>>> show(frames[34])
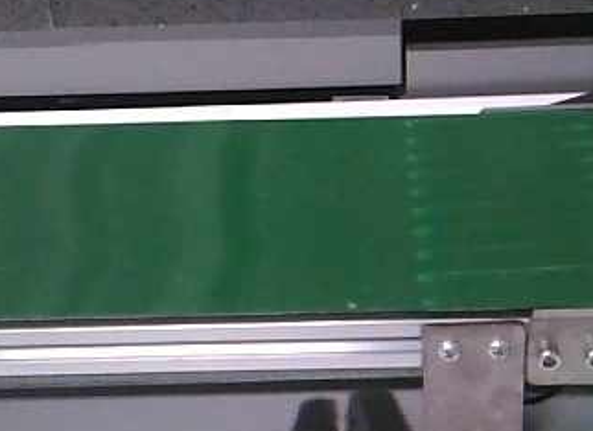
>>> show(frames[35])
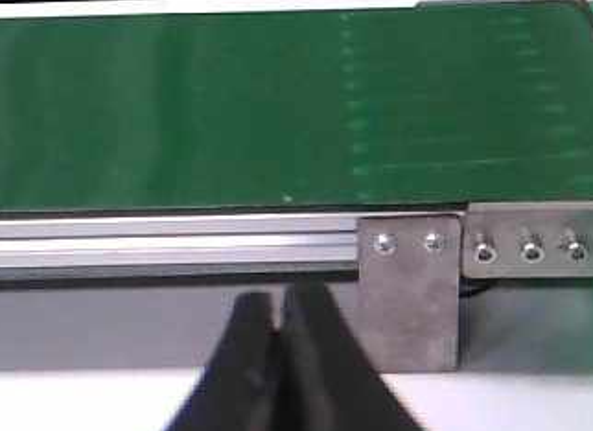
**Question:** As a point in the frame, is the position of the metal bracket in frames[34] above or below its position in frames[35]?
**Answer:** Below.

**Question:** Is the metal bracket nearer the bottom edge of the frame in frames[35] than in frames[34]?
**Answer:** No.

